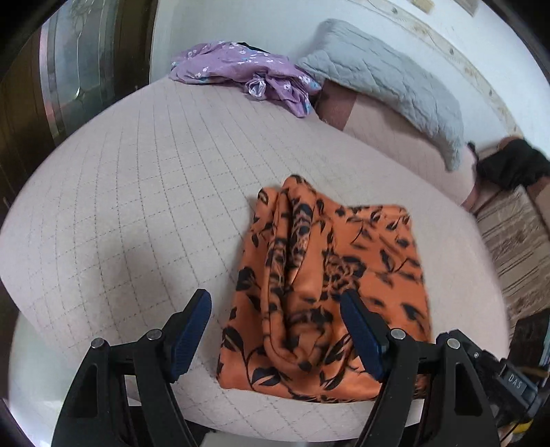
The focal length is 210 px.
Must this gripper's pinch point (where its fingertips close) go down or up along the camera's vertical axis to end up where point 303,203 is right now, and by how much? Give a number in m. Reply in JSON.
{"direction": "up", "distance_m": 0.066}

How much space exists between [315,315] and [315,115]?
1.950ft

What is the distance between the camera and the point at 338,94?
525 mm

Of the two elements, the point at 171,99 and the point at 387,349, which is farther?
the point at 171,99

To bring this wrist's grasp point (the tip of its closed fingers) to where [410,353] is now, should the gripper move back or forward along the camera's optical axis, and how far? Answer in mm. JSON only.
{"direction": "back", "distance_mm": 73}

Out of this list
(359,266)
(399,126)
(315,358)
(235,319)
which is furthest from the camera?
(399,126)

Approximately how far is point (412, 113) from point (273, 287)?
0.64 m

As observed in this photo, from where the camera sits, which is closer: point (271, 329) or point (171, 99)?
point (271, 329)

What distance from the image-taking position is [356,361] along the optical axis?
5.12 inches

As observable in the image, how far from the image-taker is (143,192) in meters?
0.24

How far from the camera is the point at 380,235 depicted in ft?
0.84

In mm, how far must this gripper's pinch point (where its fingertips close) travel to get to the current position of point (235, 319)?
53

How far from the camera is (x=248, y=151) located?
0.34m

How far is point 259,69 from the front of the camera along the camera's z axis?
0.42 metres

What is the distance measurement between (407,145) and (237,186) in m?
0.61

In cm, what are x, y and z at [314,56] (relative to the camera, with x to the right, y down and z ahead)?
(10.9, -49.1, 41.6)

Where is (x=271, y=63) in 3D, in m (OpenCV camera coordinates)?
(-0.007, -0.456, 0.421)

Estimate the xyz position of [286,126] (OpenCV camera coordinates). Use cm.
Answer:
(2.8, -25.9, 45.0)

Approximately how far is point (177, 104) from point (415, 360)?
555 millimetres

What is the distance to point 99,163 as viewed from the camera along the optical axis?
238 millimetres

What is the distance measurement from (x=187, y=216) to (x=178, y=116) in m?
0.27

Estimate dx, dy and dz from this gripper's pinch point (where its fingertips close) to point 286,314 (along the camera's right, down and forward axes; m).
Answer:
(0.009, 0.024, 0.022)

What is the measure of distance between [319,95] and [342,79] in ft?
0.44

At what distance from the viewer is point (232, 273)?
8.53 inches

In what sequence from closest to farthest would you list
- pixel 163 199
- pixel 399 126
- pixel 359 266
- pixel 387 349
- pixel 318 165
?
1. pixel 387 349
2. pixel 359 266
3. pixel 163 199
4. pixel 318 165
5. pixel 399 126

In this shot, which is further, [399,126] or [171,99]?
[399,126]

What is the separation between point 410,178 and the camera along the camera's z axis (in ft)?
1.81
